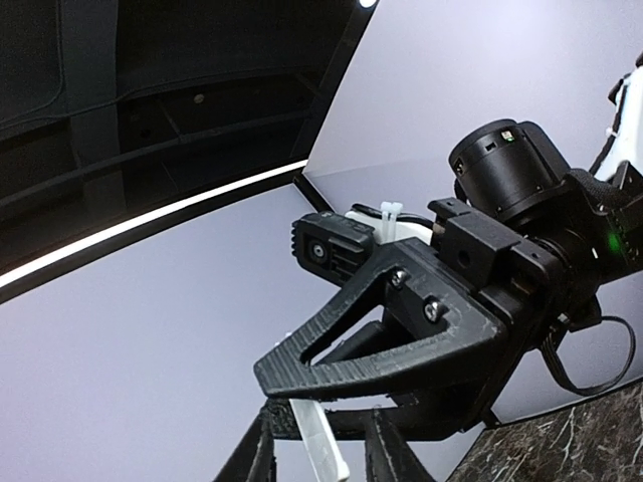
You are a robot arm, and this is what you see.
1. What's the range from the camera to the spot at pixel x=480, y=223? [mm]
114 mm
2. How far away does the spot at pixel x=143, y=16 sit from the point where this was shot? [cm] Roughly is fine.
165 cm
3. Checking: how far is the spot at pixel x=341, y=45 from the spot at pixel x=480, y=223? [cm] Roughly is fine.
322 cm
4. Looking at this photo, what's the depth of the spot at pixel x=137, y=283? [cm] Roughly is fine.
74 cm
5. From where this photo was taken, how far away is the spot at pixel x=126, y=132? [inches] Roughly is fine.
100 in
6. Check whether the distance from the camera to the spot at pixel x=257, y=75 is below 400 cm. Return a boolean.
true
